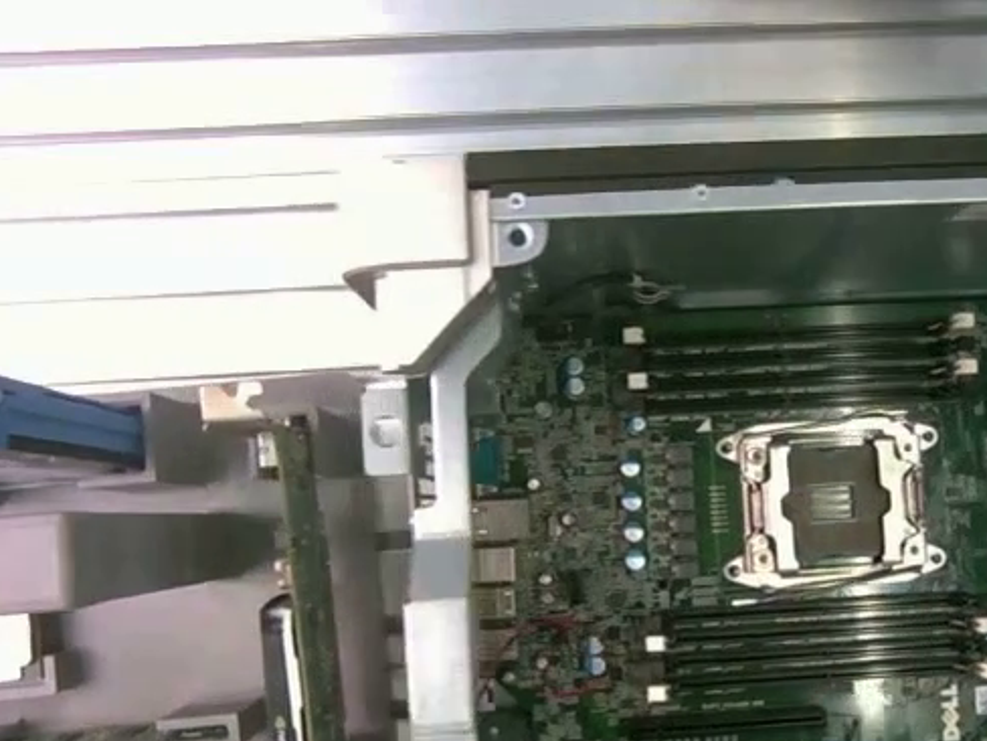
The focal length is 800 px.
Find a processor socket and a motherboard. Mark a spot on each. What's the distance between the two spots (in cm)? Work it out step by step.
Processor socket: pixel (832, 488), depth ≈ 36.1 cm
Motherboard: pixel (765, 525), depth ≈ 35.7 cm
Offset across the image ≈ 3.5 cm
Depth offset = 36.1 − 35.7 = 0.4 cm
Distance = √(offset across the image² + depth offset²) = √(3.5² + 0.4²) = 3.5 cm
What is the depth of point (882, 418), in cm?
36.2
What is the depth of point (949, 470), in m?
0.36
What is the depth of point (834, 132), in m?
0.38
